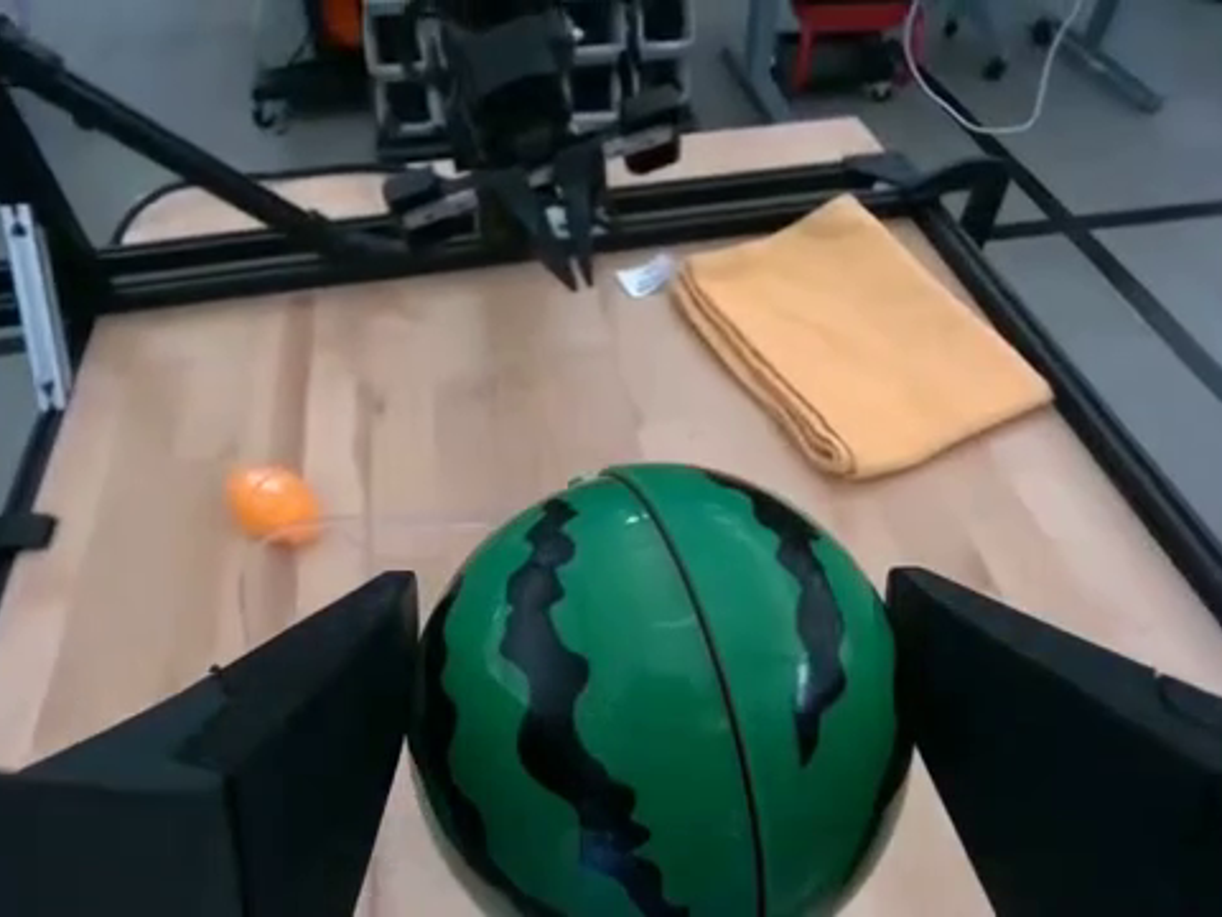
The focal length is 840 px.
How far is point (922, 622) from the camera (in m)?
0.095
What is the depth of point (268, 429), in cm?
53.8
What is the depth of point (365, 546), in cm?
48.0
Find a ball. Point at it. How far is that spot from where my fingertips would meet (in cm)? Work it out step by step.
Where the fingertips would meet: pixel (642, 601), depth ≈ 10.9 cm
Ball: pixel (660, 750), depth ≈ 7.7 cm
Ahead = object depth - fingertip depth = 7.7 - 10.9 = -3.2 cm
Right of the fingertips ≈ -0.1 cm
Down from the fingertips ≈ 0.8 cm
Total distance = sqrt(ahead^2 + right^2 + down^2) = sqrt((-3.2)^2 + (-0.1)^2 + 0.8^2) = 3.3 cm
